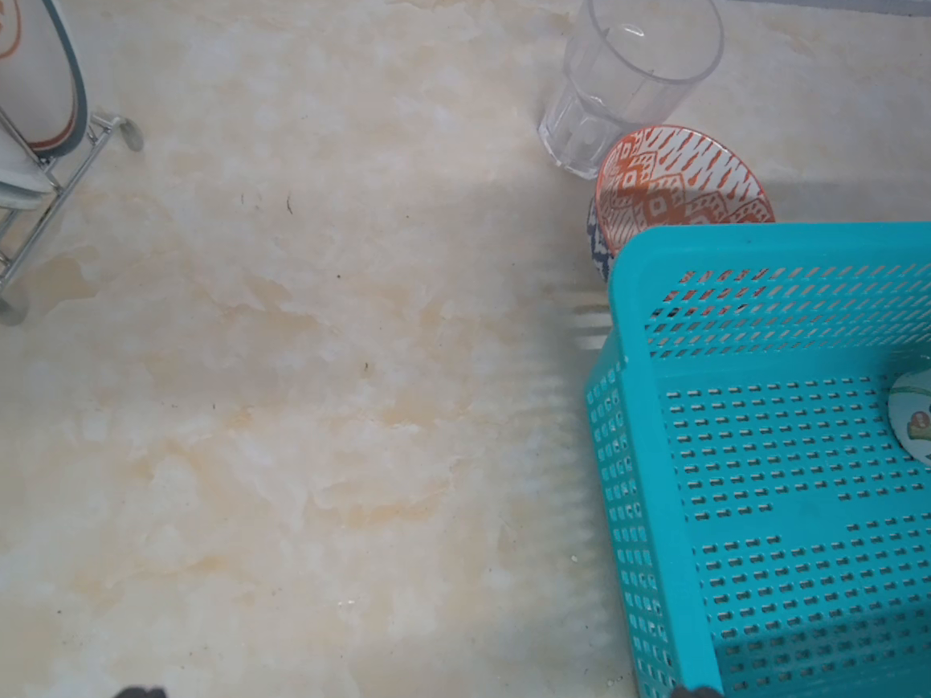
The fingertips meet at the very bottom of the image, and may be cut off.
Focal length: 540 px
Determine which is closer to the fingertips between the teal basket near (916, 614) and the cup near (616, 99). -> the cup
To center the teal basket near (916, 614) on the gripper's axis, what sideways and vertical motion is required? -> right by 12.7 in, then down by 7.1 in
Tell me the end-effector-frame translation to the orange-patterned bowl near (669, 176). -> right by 6.6 in, then up by 1.9 in, then forward by 11.5 in
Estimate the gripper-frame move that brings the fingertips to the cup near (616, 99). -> right by 4.9 in, then up by 3.5 in, then forward by 11.1 in
